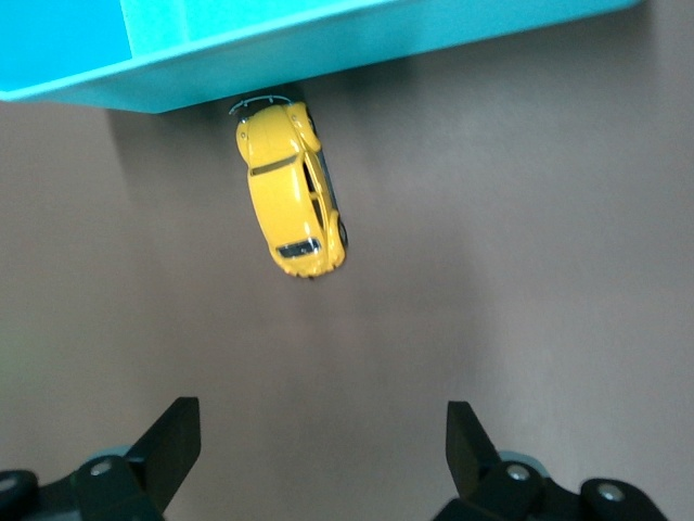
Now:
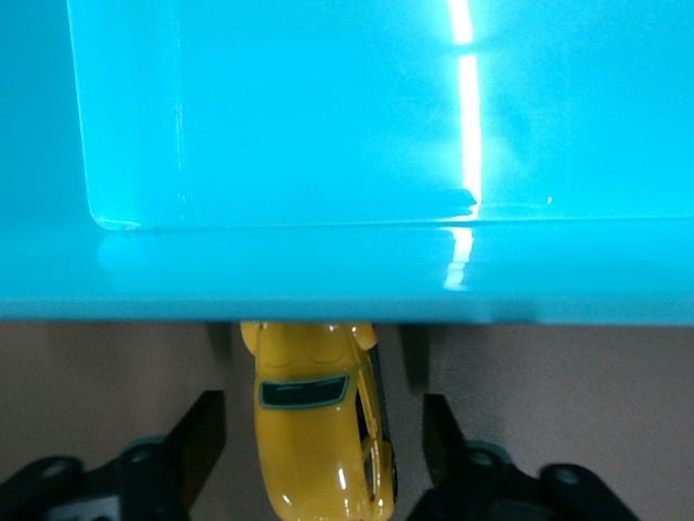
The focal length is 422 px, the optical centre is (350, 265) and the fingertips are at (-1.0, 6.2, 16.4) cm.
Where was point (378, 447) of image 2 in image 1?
[325, 203]
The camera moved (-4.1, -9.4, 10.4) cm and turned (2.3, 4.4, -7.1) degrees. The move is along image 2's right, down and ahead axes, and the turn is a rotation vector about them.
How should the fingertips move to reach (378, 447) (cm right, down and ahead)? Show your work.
Same point in image 1: (325, 203)
Lens distortion: small
Without the rotation = (325, 203) rotated by (-2.3, -4.4, 7.1) degrees = (299, 215)
Parallax in y = 215 - 447 = -232 px
Pixels from centre = 215 - 265 = -50 px
Depth = (focal length · move down - pixels from centre · move ahead) / parallax = (422 · (-9.4) - (-50) · 10.4) / (-232) = (-3966.8 - (-520)) / (-232) = -3446.8 / (-232) = 14.9 cm
Right of the camera = (x - centre x) · depth / focal length = (378 - 350) · 14.9 / 422 = 1.0 cm
Down from the camera = (y - centre y) · depth / focal length = (447 - 265) · 14.9 / 422 = 6.4 cm
Offset = (right, down, depth) - fingertips = (1.0, 6.4, 14.9) - (-1.0, 6.2, 16.4) = (2.0, 0.2, -1.5) cm
Is that point where the fingertips would close? maybe
